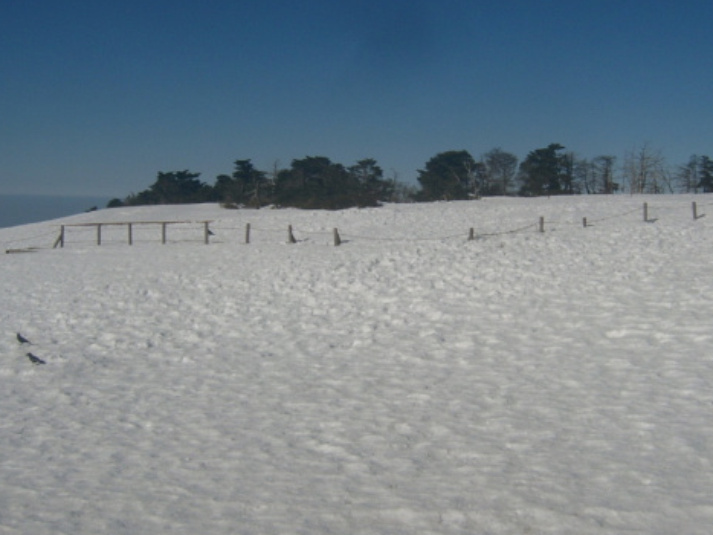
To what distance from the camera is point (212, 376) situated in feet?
41.8

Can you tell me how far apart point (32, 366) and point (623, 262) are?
590 inches

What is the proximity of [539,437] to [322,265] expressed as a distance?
45.9 feet

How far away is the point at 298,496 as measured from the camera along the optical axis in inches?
294

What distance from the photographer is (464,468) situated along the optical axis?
26.0ft

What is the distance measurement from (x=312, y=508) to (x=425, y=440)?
226 cm

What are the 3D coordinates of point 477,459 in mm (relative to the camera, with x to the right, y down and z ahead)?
(1382, 2192, 8199)

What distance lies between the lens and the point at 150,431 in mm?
10032

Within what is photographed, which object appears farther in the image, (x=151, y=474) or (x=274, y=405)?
(x=274, y=405)

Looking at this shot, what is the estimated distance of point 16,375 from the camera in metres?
13.2

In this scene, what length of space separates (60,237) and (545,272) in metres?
24.6

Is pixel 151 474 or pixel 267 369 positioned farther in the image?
pixel 267 369

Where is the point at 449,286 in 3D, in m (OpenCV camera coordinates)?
(2.39, 0.49, 18.35)

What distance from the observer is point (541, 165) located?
7087cm

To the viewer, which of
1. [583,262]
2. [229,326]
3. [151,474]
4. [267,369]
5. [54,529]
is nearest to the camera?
[54,529]

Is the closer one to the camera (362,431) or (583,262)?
(362,431)

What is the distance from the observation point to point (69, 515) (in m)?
7.24

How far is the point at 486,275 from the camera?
19.3 m

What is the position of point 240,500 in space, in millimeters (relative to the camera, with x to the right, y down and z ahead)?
(-1169, 2360, 7448)

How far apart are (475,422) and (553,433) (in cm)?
109

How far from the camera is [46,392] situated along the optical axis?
39.8 feet

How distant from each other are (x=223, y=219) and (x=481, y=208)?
1585cm

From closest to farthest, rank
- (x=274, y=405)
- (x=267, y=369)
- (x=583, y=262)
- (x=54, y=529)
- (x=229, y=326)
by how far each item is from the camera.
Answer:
1. (x=54, y=529)
2. (x=274, y=405)
3. (x=267, y=369)
4. (x=229, y=326)
5. (x=583, y=262)
